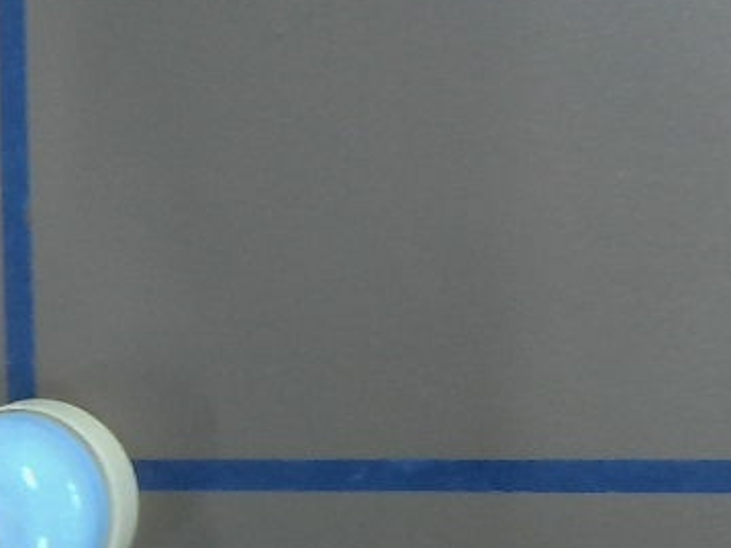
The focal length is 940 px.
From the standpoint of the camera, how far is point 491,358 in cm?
28.5

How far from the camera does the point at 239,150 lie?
300mm

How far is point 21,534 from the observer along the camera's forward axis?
27.4 centimetres

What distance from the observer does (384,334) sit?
29.1 centimetres

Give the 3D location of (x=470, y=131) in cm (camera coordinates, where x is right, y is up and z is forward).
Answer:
(3.2, 4.4, 28.6)

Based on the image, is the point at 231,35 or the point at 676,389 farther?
the point at 231,35

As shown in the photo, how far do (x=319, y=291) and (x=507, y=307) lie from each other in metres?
0.058

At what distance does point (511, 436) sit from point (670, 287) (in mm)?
65

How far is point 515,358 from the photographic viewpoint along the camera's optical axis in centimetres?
28.4

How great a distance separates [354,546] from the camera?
293 mm

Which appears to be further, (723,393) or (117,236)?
(117,236)

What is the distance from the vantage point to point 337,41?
29.4cm

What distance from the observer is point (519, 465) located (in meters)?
0.283

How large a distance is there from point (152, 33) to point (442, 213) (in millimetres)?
111

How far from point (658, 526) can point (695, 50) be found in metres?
0.142

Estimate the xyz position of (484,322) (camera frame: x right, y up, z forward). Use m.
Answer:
(0.036, -0.015, 0.285)

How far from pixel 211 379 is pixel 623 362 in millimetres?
127

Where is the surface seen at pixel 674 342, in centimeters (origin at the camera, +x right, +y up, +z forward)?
(9.2, -2.0, 27.5)

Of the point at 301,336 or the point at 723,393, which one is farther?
the point at 301,336

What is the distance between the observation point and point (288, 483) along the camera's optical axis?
0.973 feet

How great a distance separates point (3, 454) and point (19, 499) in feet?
0.046
